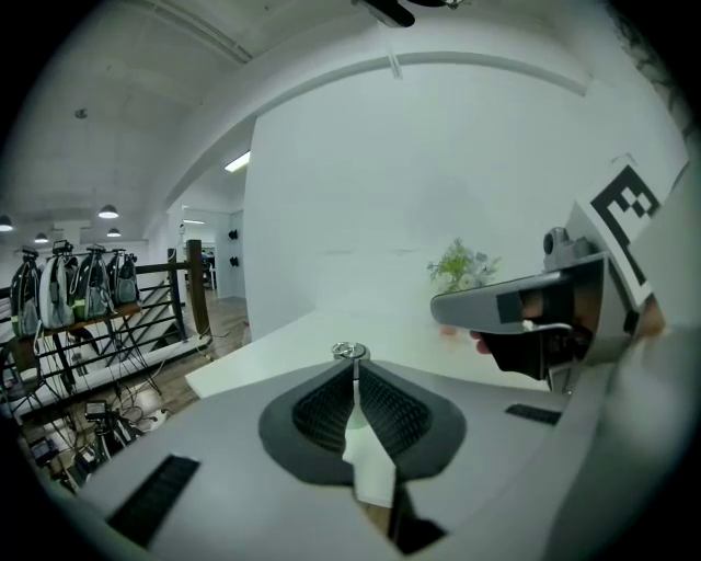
Depth to point (398,137), please. In millimetres, please. Leave out the unit.
Answer:
571
So is point (341,132) further from the camera than 300 millimetres, would you say?
Answer:
yes
For this photo, is point (379,341) or point (282,172) closer to the camera?
Answer:
point (379,341)
Depth-wise, which is further back, point (255,316) or point (215,187)?
Answer:
point (215,187)
What's the depth of point (436,356) in this frame (millimetres)? Leave out the unit.
Answer:
410
